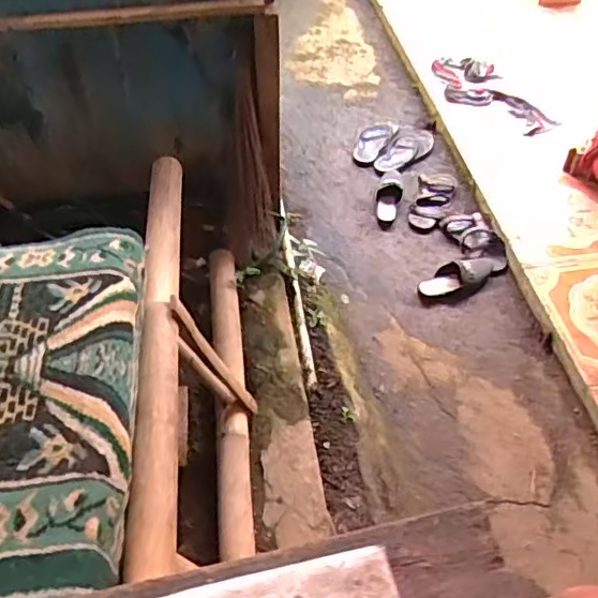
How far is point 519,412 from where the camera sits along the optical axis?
1.523 metres

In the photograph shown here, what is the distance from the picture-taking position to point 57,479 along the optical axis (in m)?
0.765

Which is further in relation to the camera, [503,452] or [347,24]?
[347,24]

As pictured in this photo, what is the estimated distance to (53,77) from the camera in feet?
4.742

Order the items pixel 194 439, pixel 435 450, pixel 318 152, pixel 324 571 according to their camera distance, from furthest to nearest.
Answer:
pixel 318 152, pixel 435 450, pixel 194 439, pixel 324 571

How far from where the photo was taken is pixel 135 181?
1.690 meters

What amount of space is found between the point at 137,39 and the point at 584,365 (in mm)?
1335

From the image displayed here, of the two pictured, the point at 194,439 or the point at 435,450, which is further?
the point at 435,450

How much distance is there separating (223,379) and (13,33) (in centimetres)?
86.6

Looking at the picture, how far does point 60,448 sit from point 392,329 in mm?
1050

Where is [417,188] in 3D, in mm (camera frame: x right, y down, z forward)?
(387, -362, 2041)

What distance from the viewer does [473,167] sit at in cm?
212.7

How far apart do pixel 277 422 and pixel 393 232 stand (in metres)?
0.828

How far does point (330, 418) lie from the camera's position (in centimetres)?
142.8

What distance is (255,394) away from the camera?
140.4 cm

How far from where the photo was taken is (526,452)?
1442 mm

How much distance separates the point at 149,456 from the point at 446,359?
93.4 centimetres

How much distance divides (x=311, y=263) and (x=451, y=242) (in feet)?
1.449

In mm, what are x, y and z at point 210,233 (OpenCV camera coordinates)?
(-240, -179, 1699)

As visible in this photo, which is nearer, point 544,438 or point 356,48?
point 544,438

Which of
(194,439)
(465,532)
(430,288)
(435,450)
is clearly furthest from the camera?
(430,288)

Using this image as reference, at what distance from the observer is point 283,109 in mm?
2305

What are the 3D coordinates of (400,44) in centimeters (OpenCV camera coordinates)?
(40.2, -100.9, 247.8)
